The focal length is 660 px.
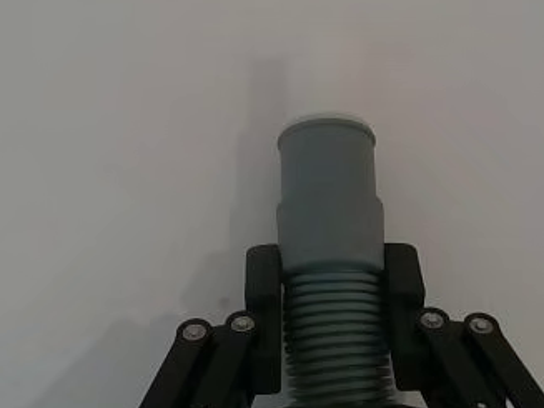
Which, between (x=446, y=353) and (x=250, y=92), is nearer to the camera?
(x=446, y=353)

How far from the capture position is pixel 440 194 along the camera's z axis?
17.2 centimetres

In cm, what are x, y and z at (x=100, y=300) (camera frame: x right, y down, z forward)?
(-4.4, 2.5, 17.3)

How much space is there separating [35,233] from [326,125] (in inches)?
3.25

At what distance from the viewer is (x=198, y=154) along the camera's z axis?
18.9 centimetres

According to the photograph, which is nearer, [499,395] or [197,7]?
[499,395]

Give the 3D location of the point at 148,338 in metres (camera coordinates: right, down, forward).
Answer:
(-0.031, 0.035, 0.171)

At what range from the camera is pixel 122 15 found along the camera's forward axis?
201 millimetres

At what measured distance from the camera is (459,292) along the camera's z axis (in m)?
0.162

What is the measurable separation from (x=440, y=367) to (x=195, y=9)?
0.133 meters

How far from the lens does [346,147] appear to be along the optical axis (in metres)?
0.160

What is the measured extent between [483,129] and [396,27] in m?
0.039

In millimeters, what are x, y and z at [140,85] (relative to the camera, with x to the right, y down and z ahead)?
(-38, -35, 194)

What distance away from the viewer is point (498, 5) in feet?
0.634

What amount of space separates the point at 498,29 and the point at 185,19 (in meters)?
0.095

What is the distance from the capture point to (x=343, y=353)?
0.462ft

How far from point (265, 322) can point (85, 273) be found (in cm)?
5.8

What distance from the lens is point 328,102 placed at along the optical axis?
183mm

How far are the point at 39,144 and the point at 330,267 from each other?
0.092 meters

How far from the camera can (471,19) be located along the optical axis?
0.191 metres
